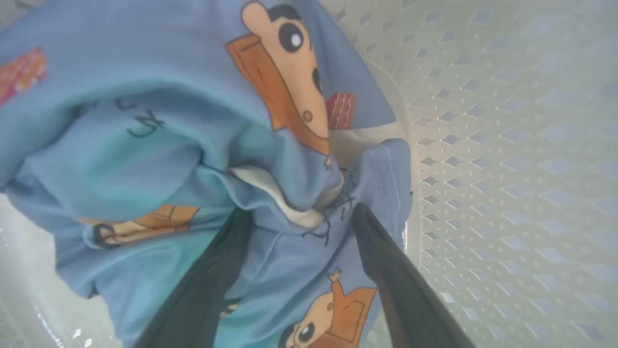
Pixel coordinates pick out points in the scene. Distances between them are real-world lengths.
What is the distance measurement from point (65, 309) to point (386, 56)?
0.21 metres

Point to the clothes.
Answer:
[159, 120]

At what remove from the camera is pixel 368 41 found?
0.11 meters

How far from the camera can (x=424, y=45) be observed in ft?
0.32

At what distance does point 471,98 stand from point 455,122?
0.042ft

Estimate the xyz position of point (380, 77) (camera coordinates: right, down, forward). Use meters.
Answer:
(0.037, -0.058, 0.122)

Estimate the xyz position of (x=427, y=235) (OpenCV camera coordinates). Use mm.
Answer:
(70, 29, 141)

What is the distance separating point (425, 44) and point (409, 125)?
0.136 ft

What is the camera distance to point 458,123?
10.7cm

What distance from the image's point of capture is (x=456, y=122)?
0.11 metres

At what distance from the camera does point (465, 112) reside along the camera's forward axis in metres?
0.10

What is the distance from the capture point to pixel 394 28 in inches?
3.78

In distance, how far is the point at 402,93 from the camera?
4.75 inches

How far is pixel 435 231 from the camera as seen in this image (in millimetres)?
135
